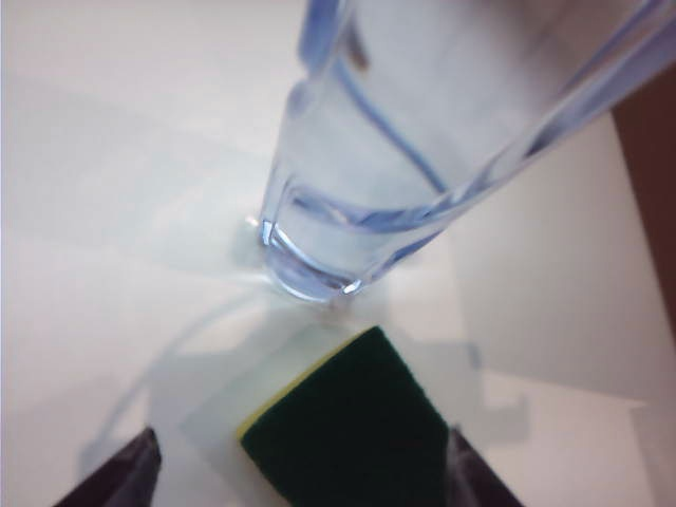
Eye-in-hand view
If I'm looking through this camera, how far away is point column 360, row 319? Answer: about 0.220 m
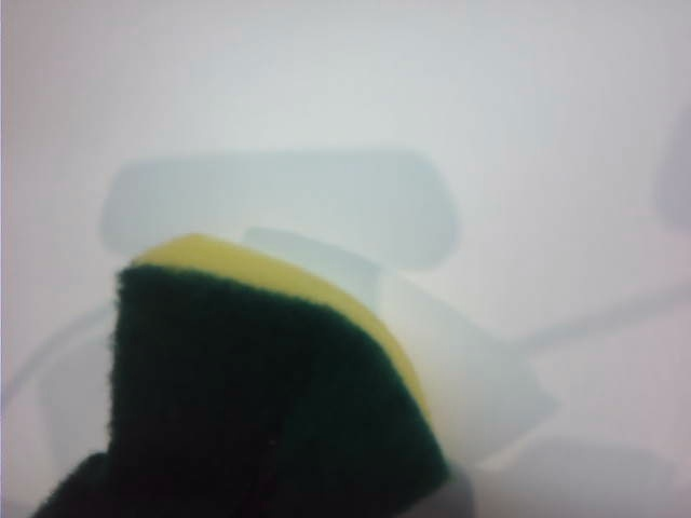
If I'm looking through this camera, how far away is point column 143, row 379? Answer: about 0.084 m
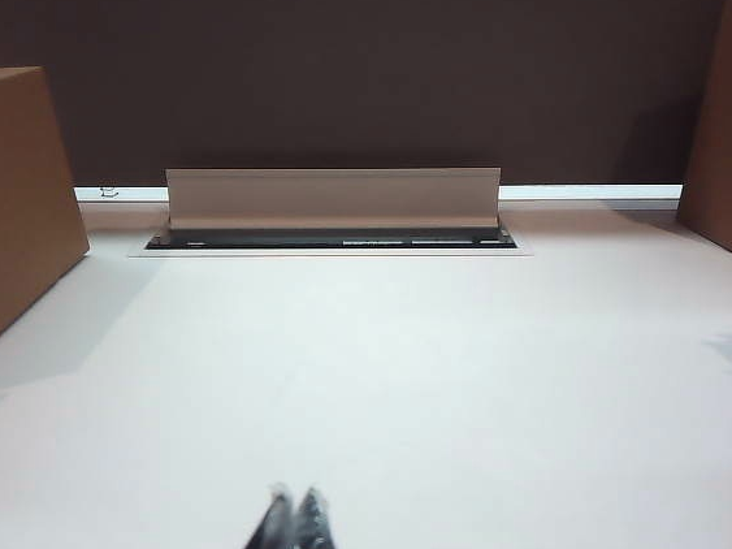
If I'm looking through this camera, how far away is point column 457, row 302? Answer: about 0.494 m
